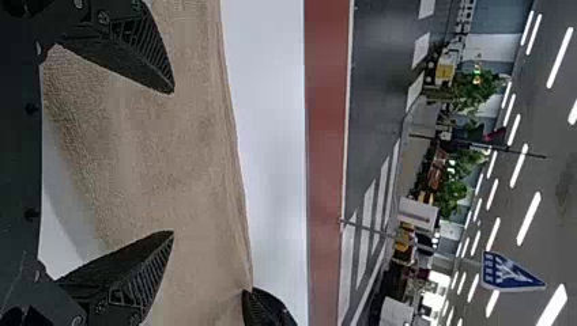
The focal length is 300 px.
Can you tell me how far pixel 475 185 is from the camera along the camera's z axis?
14.051 meters

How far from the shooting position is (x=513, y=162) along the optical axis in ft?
26.762

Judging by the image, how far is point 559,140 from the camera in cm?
517.4

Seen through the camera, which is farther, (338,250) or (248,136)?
(338,250)

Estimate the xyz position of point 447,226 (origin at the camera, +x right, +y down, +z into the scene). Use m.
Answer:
(8.217, 3.352, 15.202)

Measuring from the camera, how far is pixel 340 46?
2.656 meters

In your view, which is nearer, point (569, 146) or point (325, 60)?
point (325, 60)

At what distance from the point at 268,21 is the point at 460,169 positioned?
13580 mm

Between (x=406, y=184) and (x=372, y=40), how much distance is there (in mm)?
6230

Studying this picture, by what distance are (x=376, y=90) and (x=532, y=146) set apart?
5288 millimetres

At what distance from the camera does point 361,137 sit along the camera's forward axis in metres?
3.839

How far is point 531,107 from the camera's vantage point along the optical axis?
7.692 meters

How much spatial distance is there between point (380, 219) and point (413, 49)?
3546mm

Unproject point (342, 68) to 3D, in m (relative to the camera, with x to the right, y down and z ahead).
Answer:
(0.507, -0.883, 2.784)

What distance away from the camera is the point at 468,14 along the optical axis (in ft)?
39.766

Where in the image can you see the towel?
(184,156)

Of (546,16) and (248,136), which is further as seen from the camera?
(546,16)

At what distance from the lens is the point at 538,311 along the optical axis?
4.451m
